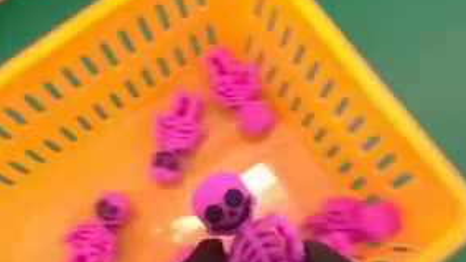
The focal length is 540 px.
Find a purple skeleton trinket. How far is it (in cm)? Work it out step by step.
Location: (89, 238)
Opposite edges: (80, 225), (116, 256)
Size in pixels = sqrt((116 - 80)**2 + (256 - 225)**2) = 48 px
Physical size ~ 1.8 cm
Distance from the camera = focal length * physical size / size in pixels = 540 * 1.8 / 48 = 20.2 cm
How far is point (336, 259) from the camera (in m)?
0.096
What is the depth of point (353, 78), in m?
0.150
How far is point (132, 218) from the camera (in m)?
0.204
